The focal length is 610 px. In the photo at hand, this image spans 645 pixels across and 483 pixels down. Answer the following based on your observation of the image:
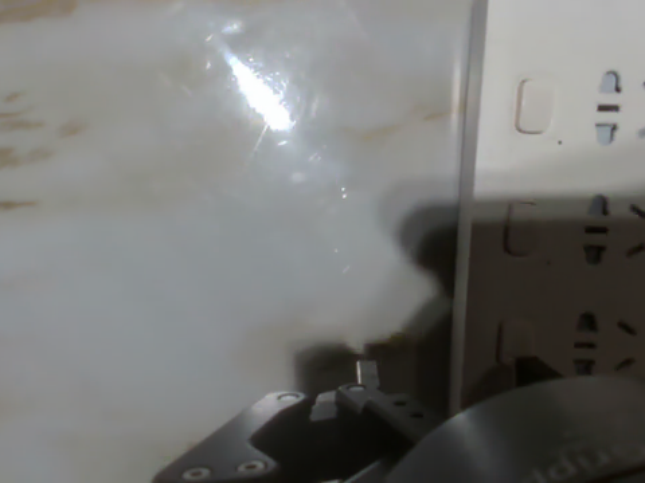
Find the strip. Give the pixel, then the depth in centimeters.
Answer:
(579, 201), 20.9 centimeters

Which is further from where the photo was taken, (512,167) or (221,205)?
(221,205)

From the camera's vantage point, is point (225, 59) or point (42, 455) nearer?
point (225, 59)

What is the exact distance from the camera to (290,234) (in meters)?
0.242

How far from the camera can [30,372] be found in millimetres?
251

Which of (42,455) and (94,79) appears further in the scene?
(42,455)

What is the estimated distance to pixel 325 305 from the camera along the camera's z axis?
0.804 feet

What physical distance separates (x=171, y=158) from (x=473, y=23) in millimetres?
125

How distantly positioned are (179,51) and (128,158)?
4.5 cm

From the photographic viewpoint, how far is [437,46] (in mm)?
231

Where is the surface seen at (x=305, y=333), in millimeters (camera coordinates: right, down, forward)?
(-7, 37, 247)

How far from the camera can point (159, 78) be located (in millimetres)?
234

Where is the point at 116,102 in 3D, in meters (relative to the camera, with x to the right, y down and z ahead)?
(-0.078, -0.053, 0.236)

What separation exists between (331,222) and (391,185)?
2.8 centimetres

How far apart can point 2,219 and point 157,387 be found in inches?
3.52

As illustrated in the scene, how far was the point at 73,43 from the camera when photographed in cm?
23.3

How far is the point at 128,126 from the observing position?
23.7 cm

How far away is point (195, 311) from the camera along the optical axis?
0.246 m
